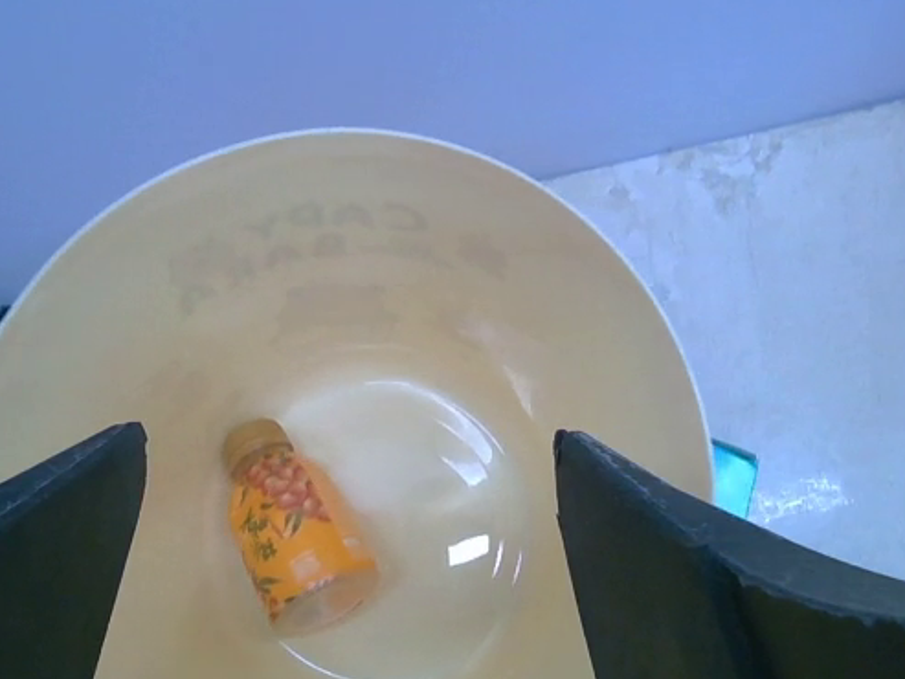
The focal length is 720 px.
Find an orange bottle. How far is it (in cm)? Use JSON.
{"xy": [311, 564], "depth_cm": 36.1}
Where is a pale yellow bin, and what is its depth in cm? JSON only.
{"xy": [384, 292], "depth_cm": 37.1}
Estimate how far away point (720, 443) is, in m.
0.403
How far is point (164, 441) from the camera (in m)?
0.372
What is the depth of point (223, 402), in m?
0.408
